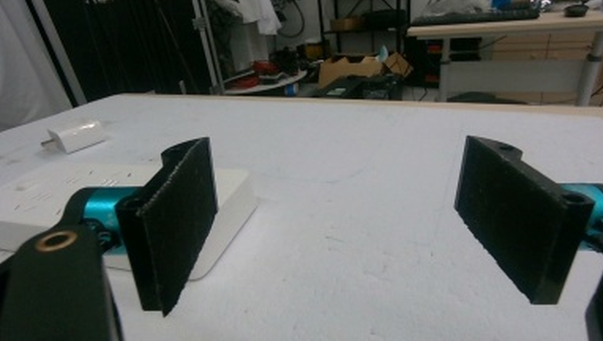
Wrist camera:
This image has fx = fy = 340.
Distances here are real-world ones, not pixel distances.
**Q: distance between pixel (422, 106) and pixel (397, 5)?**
approx 273.2 centimeters

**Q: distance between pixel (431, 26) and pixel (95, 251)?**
approx 148.0 centimeters

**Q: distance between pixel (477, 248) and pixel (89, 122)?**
approx 46.7 centimeters

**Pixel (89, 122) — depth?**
44.9 centimeters from the camera.

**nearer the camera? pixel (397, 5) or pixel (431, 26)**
Pixel (431, 26) is closer to the camera.

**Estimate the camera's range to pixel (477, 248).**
Its depth is about 19.9 centimeters.

